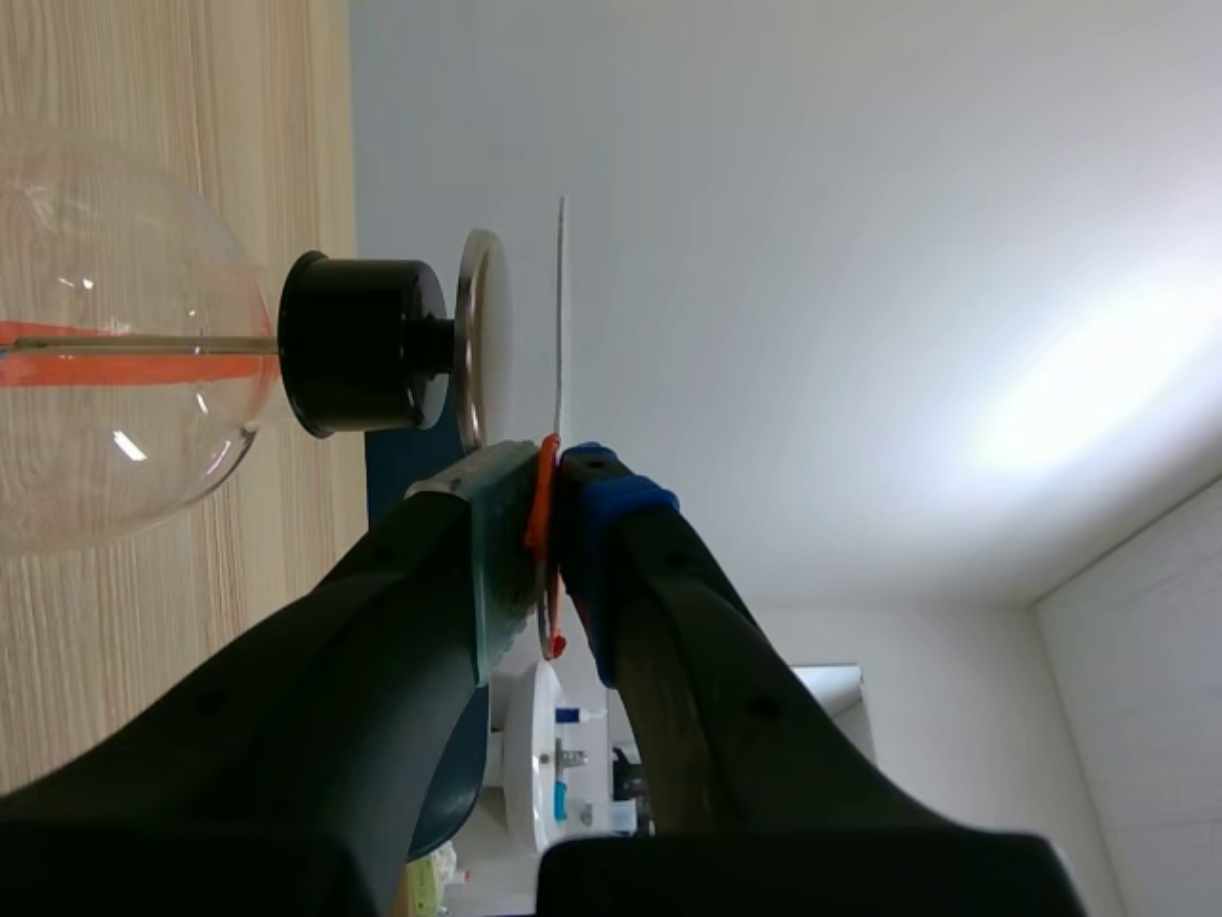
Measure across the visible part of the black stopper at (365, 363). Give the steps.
Actual span ≈ 3.5 cm
Edges: (365, 260), (365, 428)
Span in the image = 428 - 260 = 168 px
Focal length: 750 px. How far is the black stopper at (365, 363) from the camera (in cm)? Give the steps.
Distance = focal length * actual span / span in the image = 750 * 3.5 / 168 = 15.6 cm
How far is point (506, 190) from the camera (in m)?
1.119
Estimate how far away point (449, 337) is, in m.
0.151
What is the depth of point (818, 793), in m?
0.058
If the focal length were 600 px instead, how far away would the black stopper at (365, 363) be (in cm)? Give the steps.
Distance = focal length * actual span / span in the image = 600 * 3.5 / 168 = 12.5 cm
